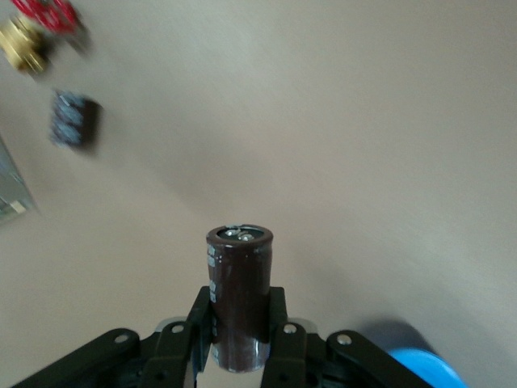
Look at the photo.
gripper opening for the dark brown cylindrical capacitor @ (239, 248)	25 millimeters
the dark brown cylindrical capacitor @ (239, 248) overall length	65 millimeters
